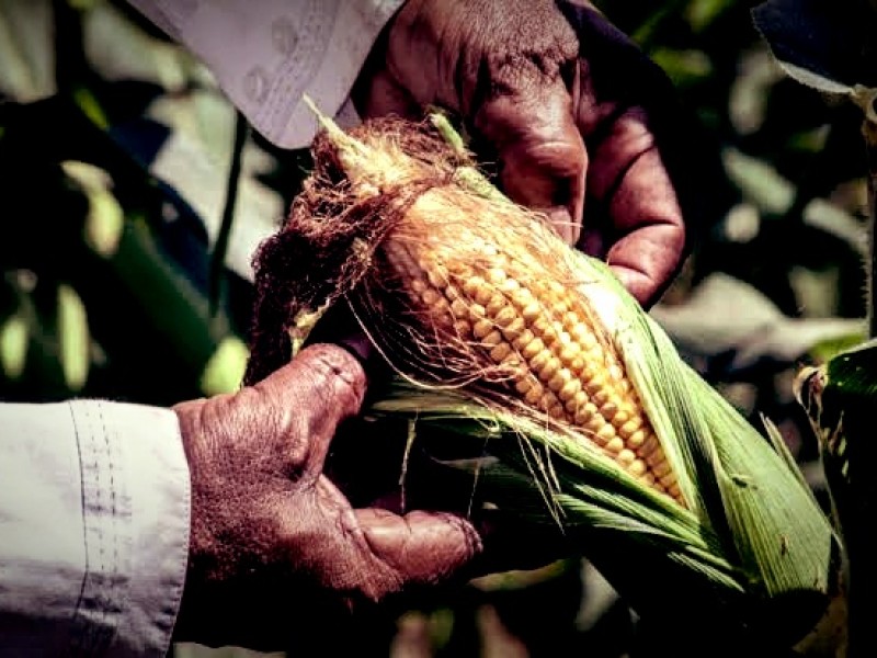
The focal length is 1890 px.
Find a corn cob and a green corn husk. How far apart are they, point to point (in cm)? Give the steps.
Corn cob: at (550, 379), depth ≈ 68.9 cm
Green corn husk: at (582, 490), depth ≈ 68.7 cm
Difference in the image plane ≈ 4.2 cm
Depth difference = 68.9 - 68.7 = 0.2 cm
Total distance = √(difference in the image plane² + depth difference²) = √(4.2² + 0.2²) = 4.2 cm
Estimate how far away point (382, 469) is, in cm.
72.2
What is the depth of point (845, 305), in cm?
96.1
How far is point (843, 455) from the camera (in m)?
0.676
